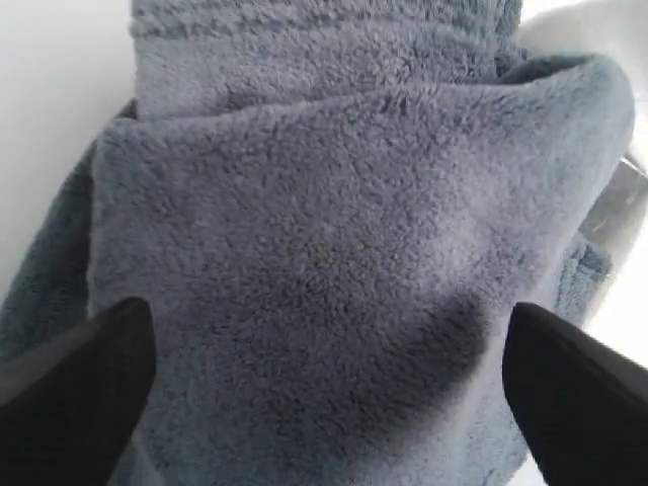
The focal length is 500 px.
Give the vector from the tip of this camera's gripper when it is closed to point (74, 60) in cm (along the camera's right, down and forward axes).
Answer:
(-11.4, -10.7, 10.7)

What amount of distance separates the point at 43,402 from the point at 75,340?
16 mm

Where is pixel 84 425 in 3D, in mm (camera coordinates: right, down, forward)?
(-43, 37, 91)

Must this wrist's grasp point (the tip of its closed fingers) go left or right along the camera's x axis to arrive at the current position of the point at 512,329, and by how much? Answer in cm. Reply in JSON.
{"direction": "right", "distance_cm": 4.2}

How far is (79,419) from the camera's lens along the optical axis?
0.292 ft

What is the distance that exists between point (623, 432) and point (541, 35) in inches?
9.24

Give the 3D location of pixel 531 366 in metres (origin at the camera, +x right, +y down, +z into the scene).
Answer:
(0.044, 0.031, 0.107)

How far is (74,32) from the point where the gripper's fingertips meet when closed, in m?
0.199

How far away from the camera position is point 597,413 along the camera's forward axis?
84mm

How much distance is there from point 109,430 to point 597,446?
9.0 cm

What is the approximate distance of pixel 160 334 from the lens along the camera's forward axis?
0.415 ft

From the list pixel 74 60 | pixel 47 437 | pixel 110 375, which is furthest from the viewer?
pixel 74 60

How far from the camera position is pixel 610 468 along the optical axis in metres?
0.080

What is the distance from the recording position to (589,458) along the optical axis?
0.283 ft

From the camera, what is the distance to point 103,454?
0.098 m

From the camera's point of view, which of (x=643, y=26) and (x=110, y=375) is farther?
(x=643, y=26)

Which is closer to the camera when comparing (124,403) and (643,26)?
(124,403)

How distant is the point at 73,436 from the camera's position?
8.7 cm

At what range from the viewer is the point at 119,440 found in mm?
105

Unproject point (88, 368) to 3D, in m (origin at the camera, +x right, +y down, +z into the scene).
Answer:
(-0.043, 0.026, 0.091)

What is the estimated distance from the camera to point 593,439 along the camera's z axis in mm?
85

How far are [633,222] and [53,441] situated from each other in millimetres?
257

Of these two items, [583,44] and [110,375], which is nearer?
[110,375]

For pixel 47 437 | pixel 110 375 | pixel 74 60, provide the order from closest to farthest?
pixel 47 437, pixel 110 375, pixel 74 60

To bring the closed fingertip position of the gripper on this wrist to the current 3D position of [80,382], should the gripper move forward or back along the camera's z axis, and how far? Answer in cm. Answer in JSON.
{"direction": "back", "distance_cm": 3.1}
